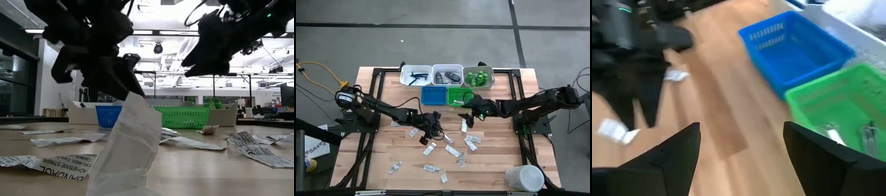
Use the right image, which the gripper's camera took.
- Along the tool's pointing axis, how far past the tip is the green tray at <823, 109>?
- 13.3 centimeters
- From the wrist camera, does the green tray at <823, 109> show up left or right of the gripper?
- right
